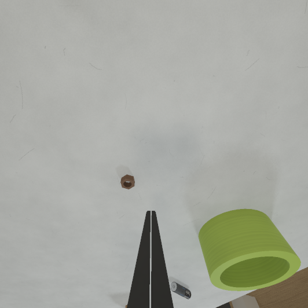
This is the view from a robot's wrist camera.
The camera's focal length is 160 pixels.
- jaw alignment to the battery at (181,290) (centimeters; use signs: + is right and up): (5.3, -28.3)
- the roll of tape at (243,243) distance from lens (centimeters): 16.4
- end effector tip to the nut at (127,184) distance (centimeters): 6.6
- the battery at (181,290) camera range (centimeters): 29.0
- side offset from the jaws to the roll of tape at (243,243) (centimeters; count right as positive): 9.5
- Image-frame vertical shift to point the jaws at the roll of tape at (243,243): down
